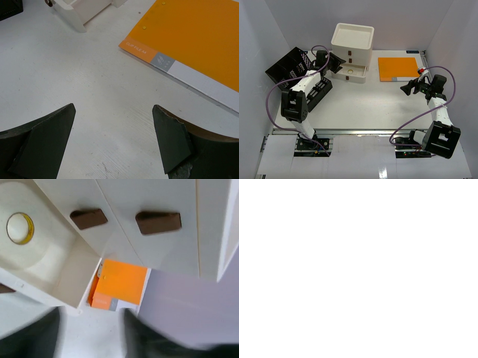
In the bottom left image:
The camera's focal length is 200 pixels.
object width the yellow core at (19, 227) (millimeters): 41
